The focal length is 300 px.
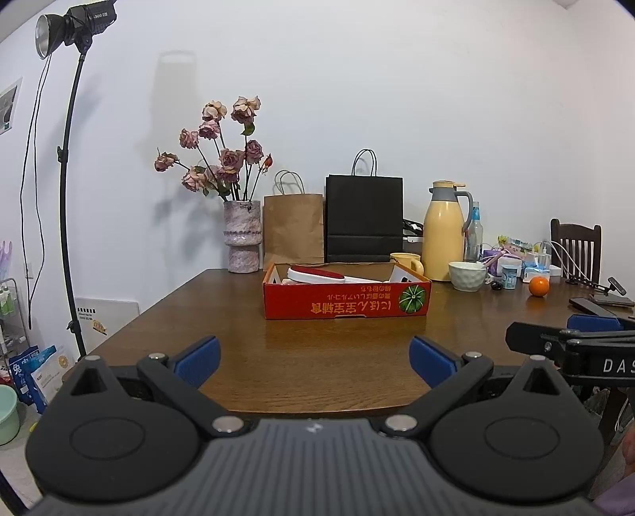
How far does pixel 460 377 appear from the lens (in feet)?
0.26

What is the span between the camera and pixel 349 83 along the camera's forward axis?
969 mm

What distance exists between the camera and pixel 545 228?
3.559 ft

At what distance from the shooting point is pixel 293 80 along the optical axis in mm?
961

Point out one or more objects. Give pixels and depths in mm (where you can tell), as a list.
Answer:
- white bowl [467, 276]: 722 mm
- black bag [364, 220]: 954 mm
- chair [576, 246]
- brown bag [293, 230]: 996 mm
- orange [539, 286]: 649 mm
- red cardboard box [345, 304]: 552 mm

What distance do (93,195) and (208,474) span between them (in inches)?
54.74

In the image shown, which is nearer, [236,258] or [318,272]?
[318,272]

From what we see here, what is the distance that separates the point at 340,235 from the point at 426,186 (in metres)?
0.40

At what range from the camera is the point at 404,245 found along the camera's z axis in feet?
3.20

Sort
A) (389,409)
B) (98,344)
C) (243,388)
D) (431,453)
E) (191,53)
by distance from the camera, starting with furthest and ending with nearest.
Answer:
1. (98,344)
2. (191,53)
3. (243,388)
4. (389,409)
5. (431,453)

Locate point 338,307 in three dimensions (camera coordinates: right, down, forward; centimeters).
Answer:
(4.2, 8.0, 55.3)

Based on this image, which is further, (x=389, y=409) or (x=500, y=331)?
(x=500, y=331)

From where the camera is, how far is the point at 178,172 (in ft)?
3.31

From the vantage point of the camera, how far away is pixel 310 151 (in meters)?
1.01

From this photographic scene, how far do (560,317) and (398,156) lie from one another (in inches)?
30.85

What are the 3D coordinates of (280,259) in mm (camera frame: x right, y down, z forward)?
(-120, -18, 1006)

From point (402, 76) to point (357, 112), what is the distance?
26.2cm

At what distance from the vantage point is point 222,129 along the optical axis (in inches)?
38.83
